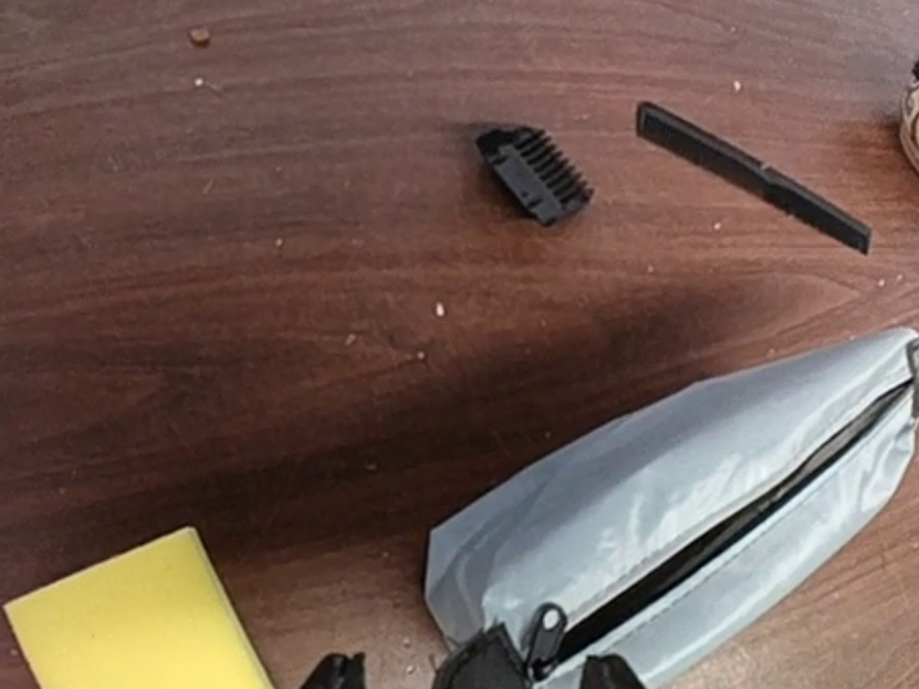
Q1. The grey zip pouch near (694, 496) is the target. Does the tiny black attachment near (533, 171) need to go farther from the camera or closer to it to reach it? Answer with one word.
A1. Closer

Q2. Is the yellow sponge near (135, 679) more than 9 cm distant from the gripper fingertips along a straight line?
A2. Yes

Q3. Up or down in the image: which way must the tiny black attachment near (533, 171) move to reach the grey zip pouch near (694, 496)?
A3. Down

